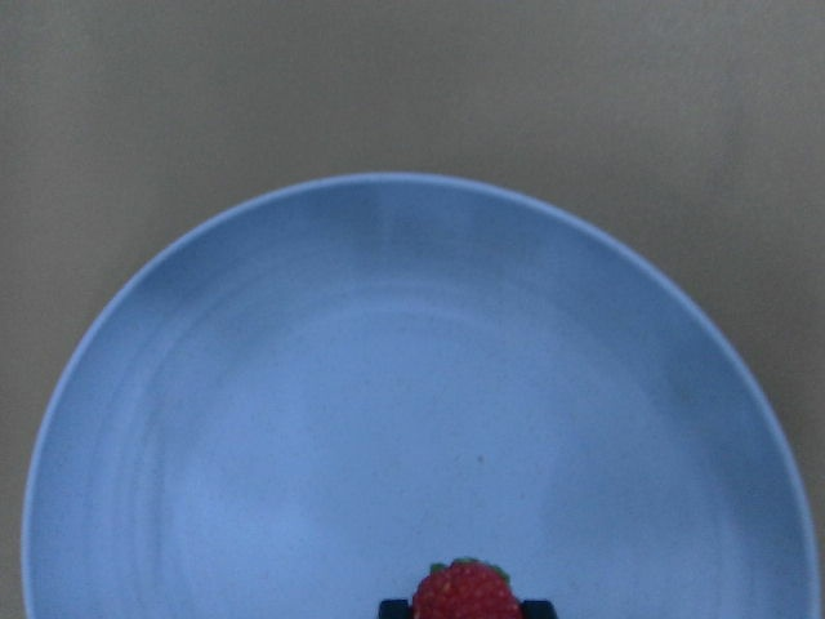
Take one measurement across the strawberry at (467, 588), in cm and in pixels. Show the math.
Real span ≈ 2.1 cm
Edges: (418, 588), (509, 588)
Span in the image = 509 − 418 = 91 px
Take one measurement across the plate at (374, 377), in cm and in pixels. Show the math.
Real span ≈ 19.8 cm
Edges: (53, 396), (762, 396)
Span in the image = 762 − 53 = 709 px
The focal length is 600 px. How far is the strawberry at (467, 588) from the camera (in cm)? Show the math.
Depth = focal length × real span ÷ span in the image = 600 × 2.1 ÷ 91 = 13.8 cm
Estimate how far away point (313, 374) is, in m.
0.19
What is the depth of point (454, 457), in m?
0.19
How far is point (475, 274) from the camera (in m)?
0.18
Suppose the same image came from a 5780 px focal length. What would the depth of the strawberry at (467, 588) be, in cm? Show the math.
Depth = focal length × real span ÷ span in the image = 5780 × 2.1 ÷ 91 = 133.4 cm
